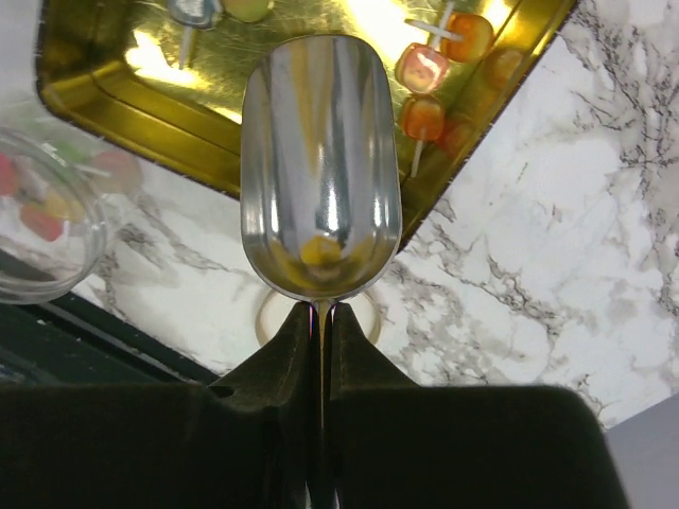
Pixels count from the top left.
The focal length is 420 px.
Tell me whether the steel scoop at (318,159) is closer to the camera than the spot at pixel (13,339). (Y/N)
Y
Looking at this photo, what's the depth of the spot at pixel (156,373)? (Unit: inches) Digits only.
12.5
Tell me if the spot at pixel (507,132) is beyond 7 inches from the camera. (Y/N)
Y
What's the distance from my viewpoint to the spot at pixel (129,299)? (Unit: inches) Digits only.
10.9
How far does the camera sit from the spot at pixel (432,129)? (Unit: inches) Digits only.
8.4
From where the camera stands, is the spot at pixel (4,294) or the spot at pixel (633,112) closer?
spot at pixel (4,294)
From the spot at pixel (156,373), how far is the spot at pixel (13,339)? (Unit: inches) Digits only.
3.9
